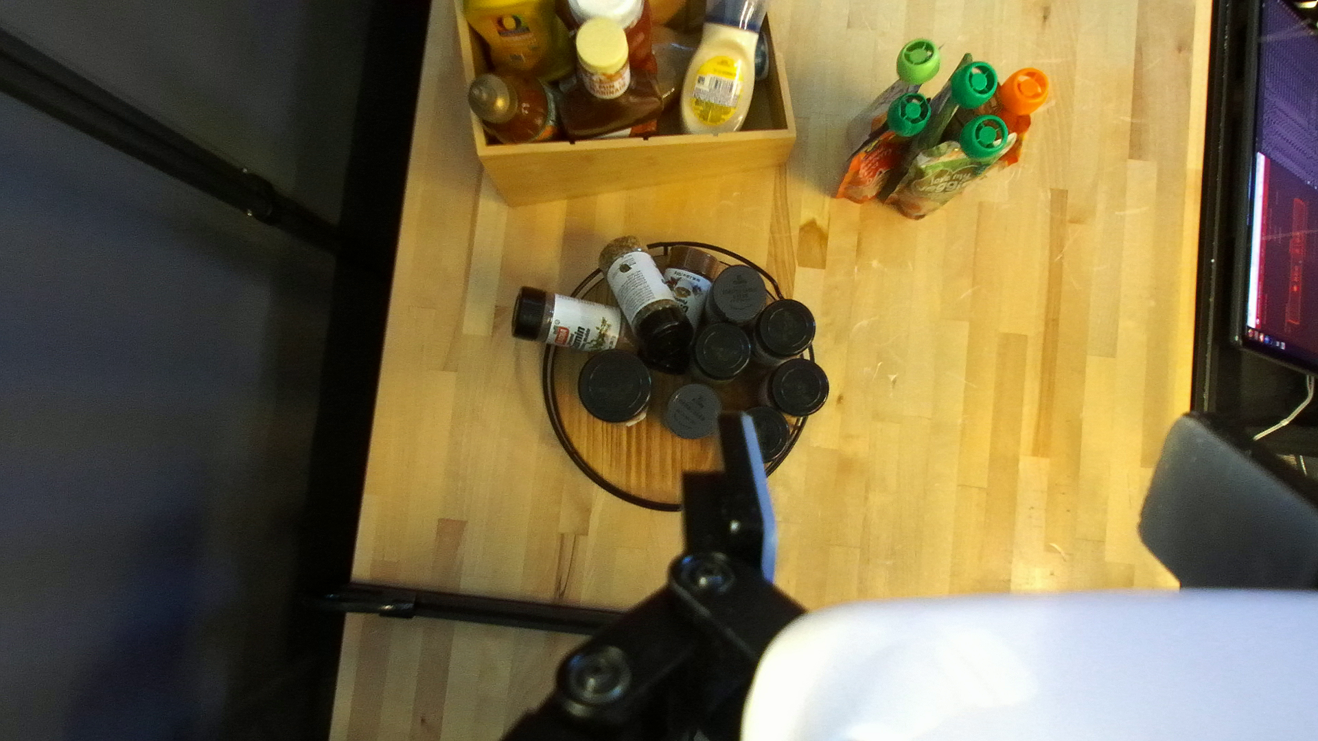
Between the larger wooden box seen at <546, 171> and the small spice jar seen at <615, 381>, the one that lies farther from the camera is the larger wooden box.
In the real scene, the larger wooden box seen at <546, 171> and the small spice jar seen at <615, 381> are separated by 216 mm, point to point.
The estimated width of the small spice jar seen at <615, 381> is 55 mm.
